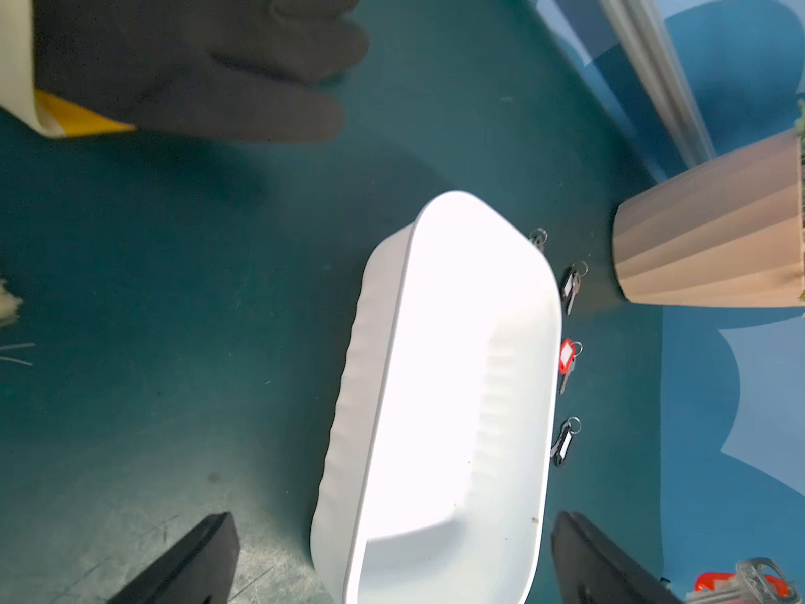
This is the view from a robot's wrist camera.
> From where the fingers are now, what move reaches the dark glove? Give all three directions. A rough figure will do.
left: 3 inches, up: 4 inches and forward: 4 inches
